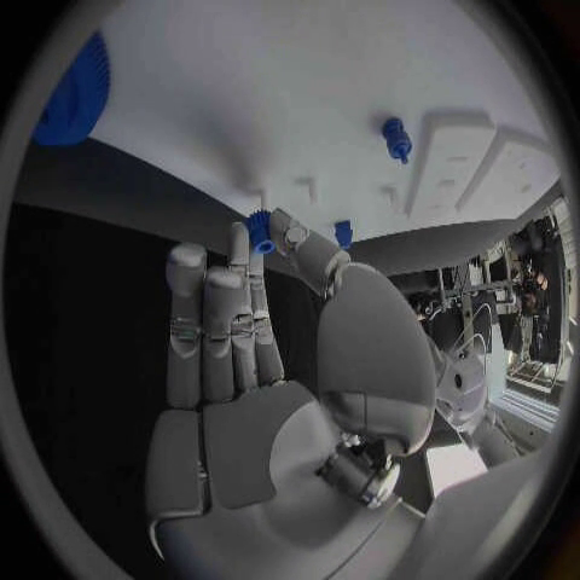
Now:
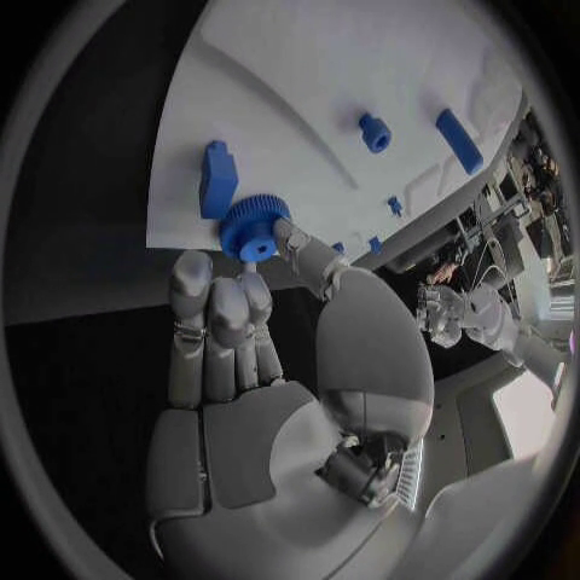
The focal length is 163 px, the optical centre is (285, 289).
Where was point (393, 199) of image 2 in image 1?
[395, 125]
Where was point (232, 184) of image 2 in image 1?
moved
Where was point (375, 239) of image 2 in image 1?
[345, 224]
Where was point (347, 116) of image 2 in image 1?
moved
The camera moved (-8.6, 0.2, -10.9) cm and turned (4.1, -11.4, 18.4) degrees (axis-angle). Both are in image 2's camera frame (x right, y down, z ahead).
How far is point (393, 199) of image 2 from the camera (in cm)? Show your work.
Match in image 1: (395, 125)
Lens distortion: too large to triangulate
Depth by eye: about 16.4 cm
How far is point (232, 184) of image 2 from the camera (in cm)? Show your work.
Match in image 1: it moved, so can't triangulate
Depth by eye: about 6.0 cm
